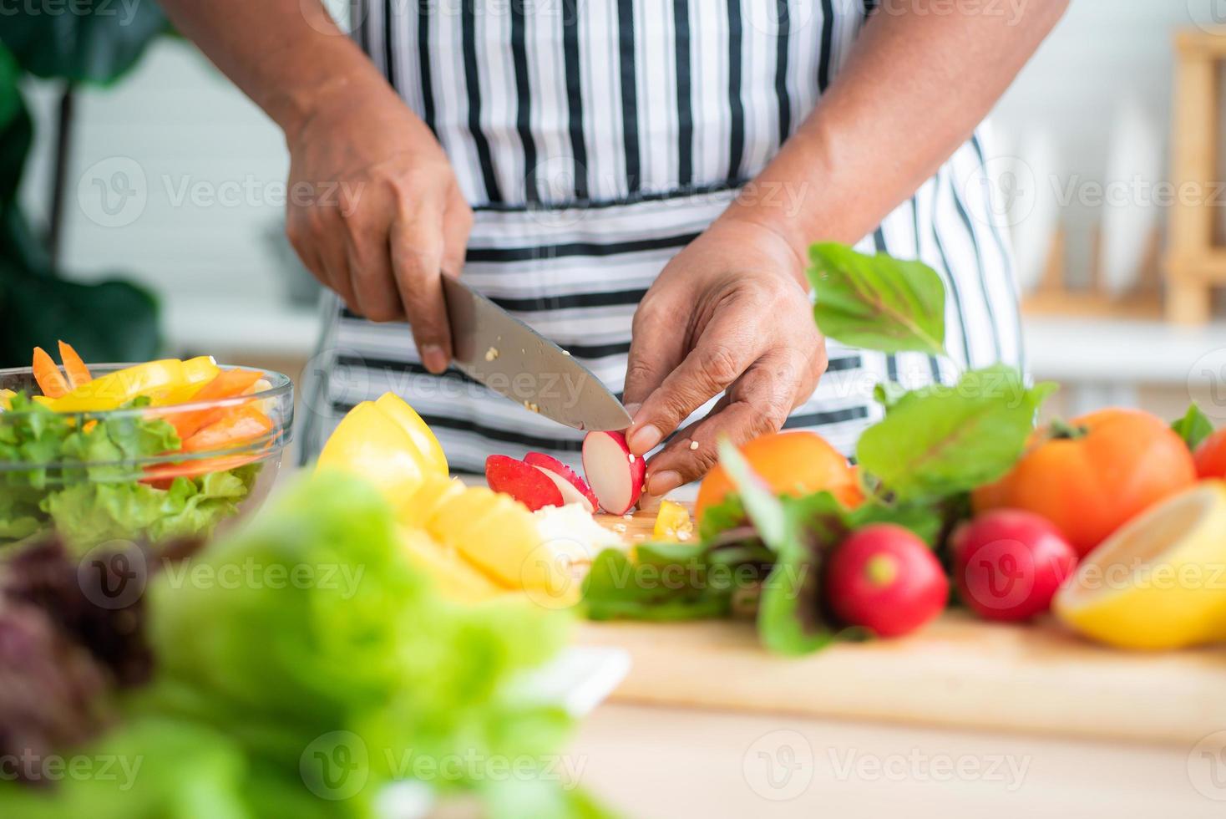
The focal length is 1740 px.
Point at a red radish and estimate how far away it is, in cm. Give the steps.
Position in the image: (1010, 563)
Opposite edges: (954, 566), (1076, 561)
Size in pixels = √((1076 − 954)² + (566 − 561)²) = 122 px
True size ≈ 3.7 cm
Depth = focal length × true size / size in pixels = 1740 × 3.7 / 122 = 52.8 cm
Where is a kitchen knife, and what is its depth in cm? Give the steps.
Position in the image: (526, 363)
Opposite edges: (443, 294), (624, 427)
Size in pixels = √((624 − 443)² + (427 − 294)²) = 225 px
True size ≈ 10.0 cm
Depth = focal length × true size / size in pixels = 1740 × 10.0 / 225 = 77.3 cm
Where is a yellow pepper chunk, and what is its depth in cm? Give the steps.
Position in the image: (124, 386)
Opposite edges: (50, 407), (183, 370)
Size in pixels = √((183 − 50)² + (407 − 370)²) = 138 px
True size ≈ 5.1 cm
Depth = focal length × true size / size in pixels = 1740 × 5.1 / 138 = 64.3 cm
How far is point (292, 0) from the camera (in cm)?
92.1
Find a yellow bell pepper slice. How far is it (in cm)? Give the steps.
Position in the image: (504, 542)
Opposite edges: (442, 504), (578, 587)
Size in pixels = √((578 − 442)² + (587 − 504)²) = 159 px
True size ≈ 5.2 cm
Depth = focal length × true size / size in pixels = 1740 × 5.2 / 159 = 56.9 cm
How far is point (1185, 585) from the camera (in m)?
0.489
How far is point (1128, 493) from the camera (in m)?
0.539
